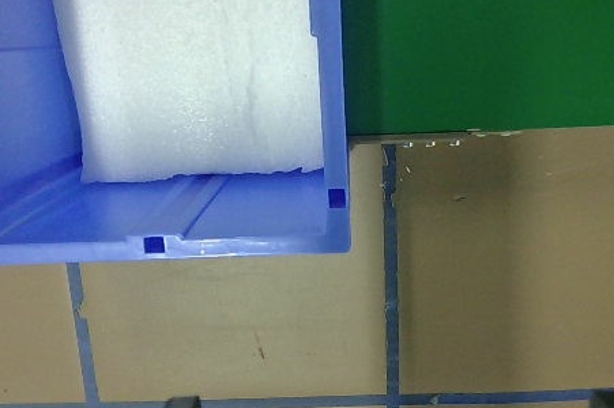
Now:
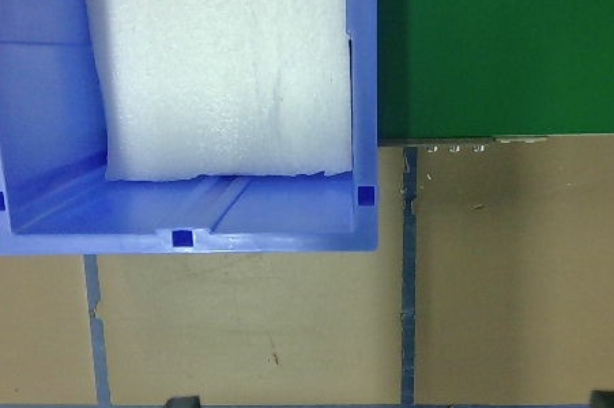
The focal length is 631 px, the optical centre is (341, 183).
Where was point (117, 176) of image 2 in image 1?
[93, 178]
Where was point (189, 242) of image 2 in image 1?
[161, 249]
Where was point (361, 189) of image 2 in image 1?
[331, 192]
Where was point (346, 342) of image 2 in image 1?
[331, 335]
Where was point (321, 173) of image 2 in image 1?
[299, 169]
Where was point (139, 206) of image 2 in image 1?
[115, 209]
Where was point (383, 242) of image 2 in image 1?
[359, 240]
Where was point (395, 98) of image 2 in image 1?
[368, 95]
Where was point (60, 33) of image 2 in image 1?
[27, 36]
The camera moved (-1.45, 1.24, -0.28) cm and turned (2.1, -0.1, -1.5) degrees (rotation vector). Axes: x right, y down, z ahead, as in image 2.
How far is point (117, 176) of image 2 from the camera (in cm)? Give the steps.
Same point in image 1: (93, 178)
Lens distortion: small
Without the rotation = (93, 178) rotated by (-2.1, 0.1, 1.5) degrees = (94, 195)
Disparity in x = 94 − 117 = -23 px
Pixels from centre = 94 − 341 = -247 px
Depth = (focal length × move right − pixels from centre × move ahead) / disparity = (631 × (-1.45) − (-247) × (-0.28)) / (-23) = (-914.95 − 69.16) / (-23) = -984.11 / (-23) = 42.8 cm
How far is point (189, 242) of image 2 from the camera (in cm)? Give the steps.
Same point in image 1: (161, 249)
Lens distortion: small
Without the rotation = (161, 249) rotated by (-2.1, 0.1, 1.5) degrees = (159, 268)
Disparity in x = 159 − 189 = -30 px
Pixels from centre = 159 − 341 = -182 px
Depth = (focal length × move right − pixels from centre × move ahead) / disparity = (631 × (-1.45) − (-182) × (-0.28)) / (-30) = (-914.95 − 50.96) / (-30) = -965.91 / (-30) = 32.2 cm
